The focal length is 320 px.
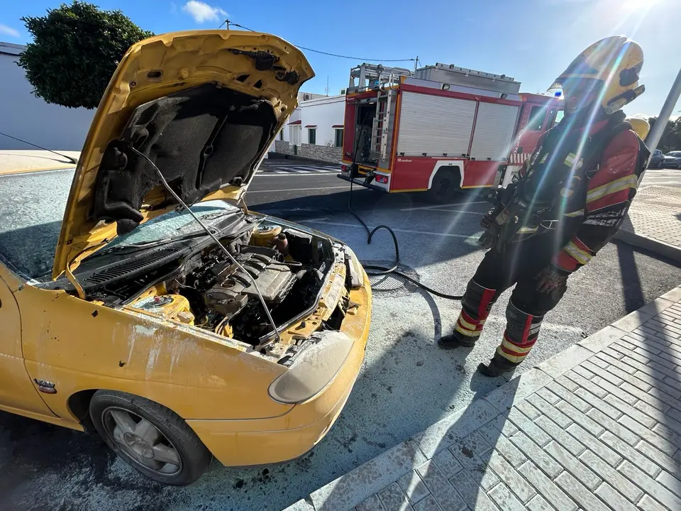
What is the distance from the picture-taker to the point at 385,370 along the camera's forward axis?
2562 millimetres

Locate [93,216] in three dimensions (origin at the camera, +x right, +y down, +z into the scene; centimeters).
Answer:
(-118, -19, 151)

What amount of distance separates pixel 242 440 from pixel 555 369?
2.37 meters

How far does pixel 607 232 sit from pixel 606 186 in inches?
11.2

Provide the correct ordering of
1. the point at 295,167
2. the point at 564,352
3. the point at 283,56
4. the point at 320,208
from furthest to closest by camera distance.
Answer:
the point at 295,167 > the point at 320,208 > the point at 564,352 > the point at 283,56

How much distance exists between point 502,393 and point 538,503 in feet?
2.28

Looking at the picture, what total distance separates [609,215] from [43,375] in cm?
327

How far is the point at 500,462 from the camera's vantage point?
5.90 feet

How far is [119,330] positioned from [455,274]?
3819mm

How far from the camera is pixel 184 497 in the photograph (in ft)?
5.43

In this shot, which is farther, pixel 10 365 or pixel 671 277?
pixel 671 277

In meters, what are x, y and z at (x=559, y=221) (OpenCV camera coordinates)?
(1.53, -0.24, 2.20)

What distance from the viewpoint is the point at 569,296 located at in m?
3.83

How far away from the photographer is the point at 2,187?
1.93m

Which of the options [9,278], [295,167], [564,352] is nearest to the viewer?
[9,278]

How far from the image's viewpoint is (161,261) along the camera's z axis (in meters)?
1.93

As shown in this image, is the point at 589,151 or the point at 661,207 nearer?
the point at 589,151

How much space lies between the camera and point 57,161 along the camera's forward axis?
8.02 feet

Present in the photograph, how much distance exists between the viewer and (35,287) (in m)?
1.51

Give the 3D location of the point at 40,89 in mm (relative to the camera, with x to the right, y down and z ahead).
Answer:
(-7789, -4313, 8188)

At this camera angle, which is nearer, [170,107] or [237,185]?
[170,107]

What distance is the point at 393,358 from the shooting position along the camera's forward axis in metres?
2.69

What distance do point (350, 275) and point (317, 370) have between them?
3.60 feet
